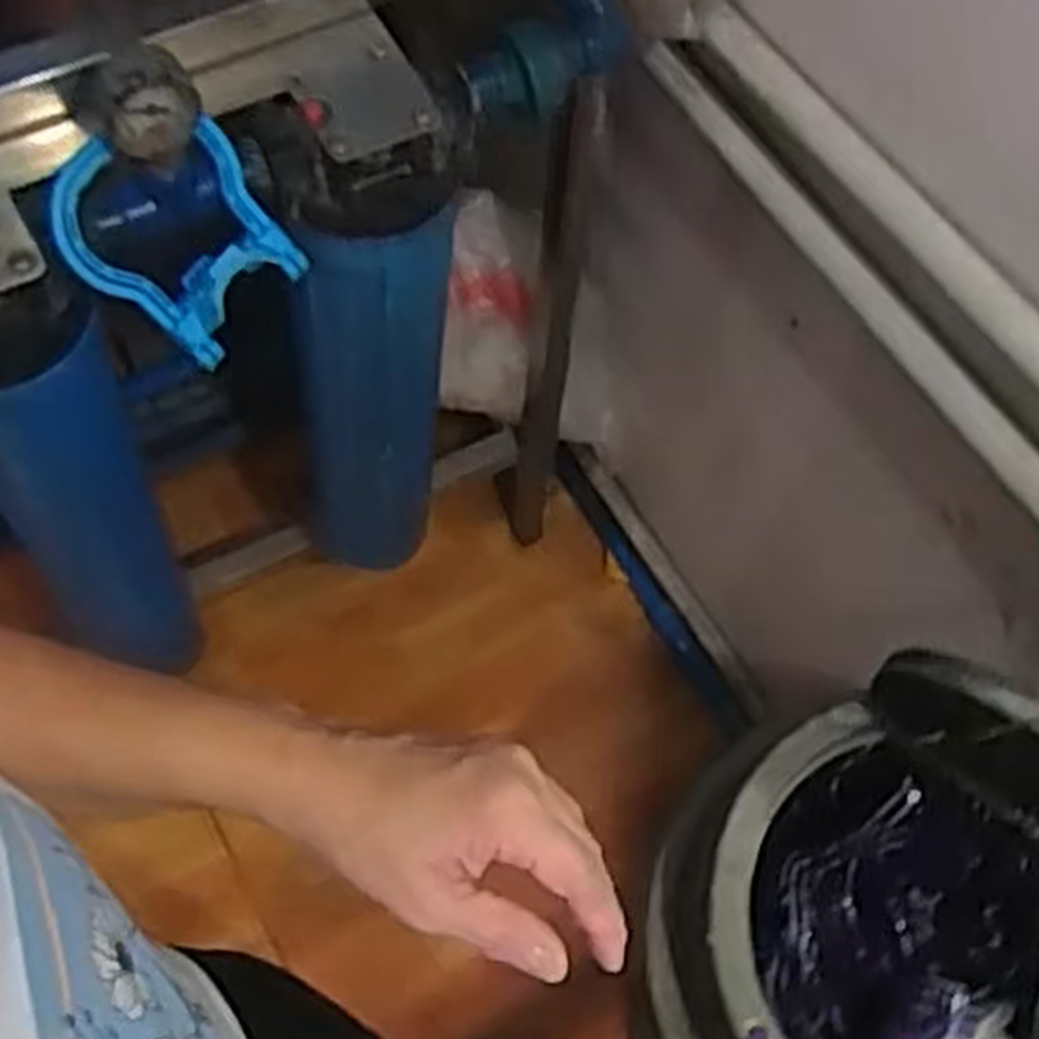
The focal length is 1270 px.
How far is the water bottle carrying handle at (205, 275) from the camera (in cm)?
71.7
